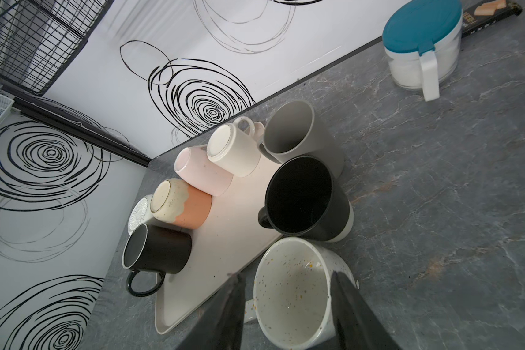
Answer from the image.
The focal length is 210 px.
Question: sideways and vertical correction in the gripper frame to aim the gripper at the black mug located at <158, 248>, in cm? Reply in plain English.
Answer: Shift 24.5 cm to the left and 22.4 cm down.

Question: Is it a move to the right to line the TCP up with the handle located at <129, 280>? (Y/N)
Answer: N

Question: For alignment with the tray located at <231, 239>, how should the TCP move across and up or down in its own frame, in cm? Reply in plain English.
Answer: To center the tray located at <231, 239> on the tool axis, the gripper moves 10.3 cm to the left and 21.0 cm down.

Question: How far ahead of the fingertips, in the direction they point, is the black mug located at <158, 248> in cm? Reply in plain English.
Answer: Close to 22.6 cm.

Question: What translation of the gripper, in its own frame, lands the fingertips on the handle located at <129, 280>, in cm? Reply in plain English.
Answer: The hand-frame displacement from the fingertips to the handle located at <129, 280> is 29.2 cm to the left, 26.6 cm down and 19.4 cm forward.

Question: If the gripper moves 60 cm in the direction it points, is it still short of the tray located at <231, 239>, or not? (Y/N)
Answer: N

